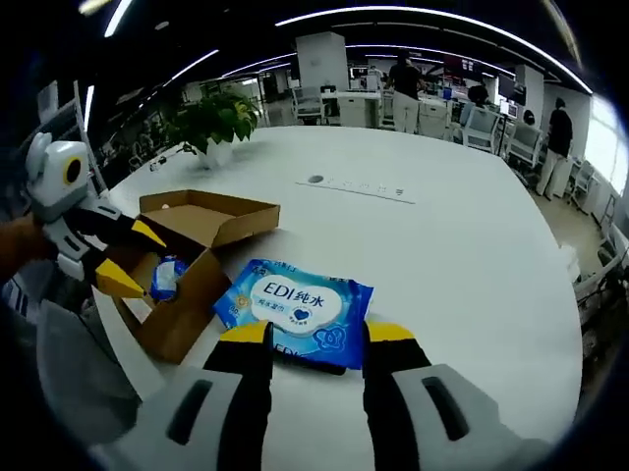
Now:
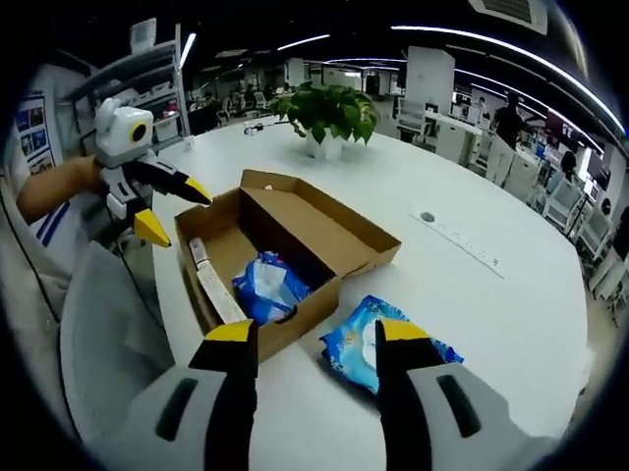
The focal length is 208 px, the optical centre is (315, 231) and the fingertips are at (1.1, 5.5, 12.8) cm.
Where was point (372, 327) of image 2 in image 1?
[260, 286]
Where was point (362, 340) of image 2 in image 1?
[250, 300]
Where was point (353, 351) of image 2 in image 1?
[246, 313]
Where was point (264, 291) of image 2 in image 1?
[163, 285]
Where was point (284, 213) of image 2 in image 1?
[178, 221]
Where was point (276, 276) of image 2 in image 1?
[169, 269]
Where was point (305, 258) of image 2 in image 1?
[194, 250]
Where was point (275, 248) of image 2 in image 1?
[175, 252]
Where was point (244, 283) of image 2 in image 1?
[150, 286]
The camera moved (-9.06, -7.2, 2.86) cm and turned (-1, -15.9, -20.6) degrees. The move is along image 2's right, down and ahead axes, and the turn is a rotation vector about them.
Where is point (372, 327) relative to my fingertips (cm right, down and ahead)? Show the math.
In image 1: (260, 286)
Lens distortion: too large to triangulate
Depth by eye ≈ 23.1 cm
Right of the camera ≈ 7.2 cm
Down from the camera ≈ 11.9 cm
Offset = (right, down, depth) - fingertips = (7.2, 11.9, 23.1) - (1.1, 5.5, 12.8) = (6.1, 6.4, 10.3) cm
Between the fingers? no
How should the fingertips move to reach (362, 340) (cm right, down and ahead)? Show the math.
In image 1: (250, 300)
Lens distortion: too large to triangulate
Depth by eye ≈ 21.5 cm
Right of the camera ≈ 5.5 cm
Down from the camera ≈ 12.9 cm
Offset = (right, down, depth) - fingertips = (5.5, 12.9, 21.5) - (1.1, 5.5, 12.8) = (4.4, 7.4, 8.7) cm
Between the fingers? no
